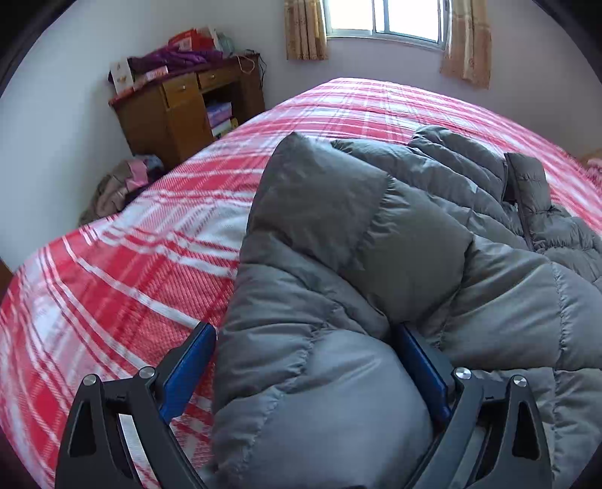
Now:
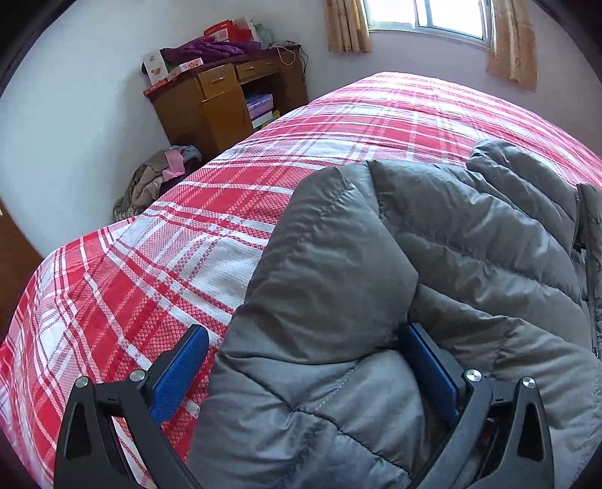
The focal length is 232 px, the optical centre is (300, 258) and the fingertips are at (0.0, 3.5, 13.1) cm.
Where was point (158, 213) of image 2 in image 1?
[150, 199]
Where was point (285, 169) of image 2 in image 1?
[262, 157]
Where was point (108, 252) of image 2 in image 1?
[100, 238]
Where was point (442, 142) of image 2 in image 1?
[389, 134]
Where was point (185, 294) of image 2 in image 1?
[192, 246]
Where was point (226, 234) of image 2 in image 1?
[222, 202]
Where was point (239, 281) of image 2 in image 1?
[240, 230]
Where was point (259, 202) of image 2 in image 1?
[245, 180]
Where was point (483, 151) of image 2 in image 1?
[421, 135]
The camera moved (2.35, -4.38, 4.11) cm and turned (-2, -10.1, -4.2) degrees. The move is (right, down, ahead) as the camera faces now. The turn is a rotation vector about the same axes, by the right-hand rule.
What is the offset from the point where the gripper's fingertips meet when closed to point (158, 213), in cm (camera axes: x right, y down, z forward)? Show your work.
In image 1: (150, 199)
Lens distortion: too large to triangulate
Estimated depth ≈ 22.0 cm
Right of the camera ≈ -15.8 cm
Down from the camera ≈ -5.1 cm
From the fingertips = (right, down, depth) - fingertips = (-15.8, -5.1, 22.0) - (0.0, 3.5, 13.1) = (-15.8, -8.6, 8.9) cm
Between the fingers? no
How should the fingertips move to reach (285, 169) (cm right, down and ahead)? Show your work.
In image 1: (262, 157)
Lens distortion: too large to triangulate
Estimated depth ≈ 21.3 cm
Right of the camera ≈ -1.5 cm
Down from the camera ≈ -8.6 cm
From the fingertips = (right, down, depth) - fingertips = (-1.5, -8.6, 21.3) - (0.0, 3.5, 13.1) = (-1.5, -12.1, 8.2) cm
Between the fingers? no
